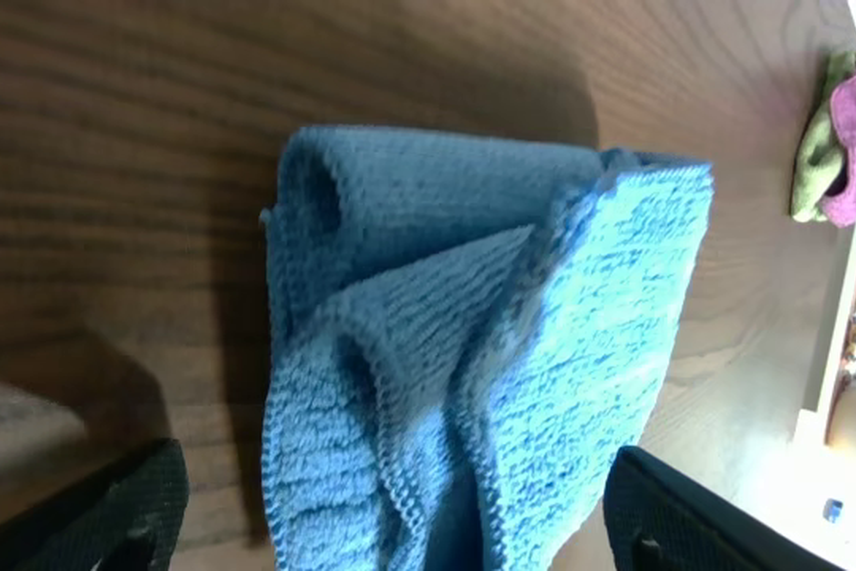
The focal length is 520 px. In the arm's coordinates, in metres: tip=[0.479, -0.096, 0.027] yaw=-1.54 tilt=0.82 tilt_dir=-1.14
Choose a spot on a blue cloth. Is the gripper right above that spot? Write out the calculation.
Blue cloth: pixel (481, 259)
Spot straight below the gripper: (387, 468)
Offset right in the picture ≈ 0.018 m
Offset up in the picture ≈ 0.038 m
Picture right, in the arm's axes = (cos(yaw), sin(yaw)) = (cos(-1.54), sin(-1.54)) = (0.031, -1.000)
Picture up, in the arm's axes = (-sin(yaw), cos(yaw)) = (1.000, 0.031)
Move = offset right × picture right + offset up × picture up = 0.018 × (0.031, -1.000) + 0.038 × (1.000, 0.031) = (0.039, -0.017) m
Target = tip + move = (0.479, -0.096) + (0.039, -0.017) = (0.518, -0.113) m
Distance to move = √(0.039² + (-0.017)²) = 0.043 m
Lined up (within 0.02 m)? 0.043 ≥ 0.02, so no
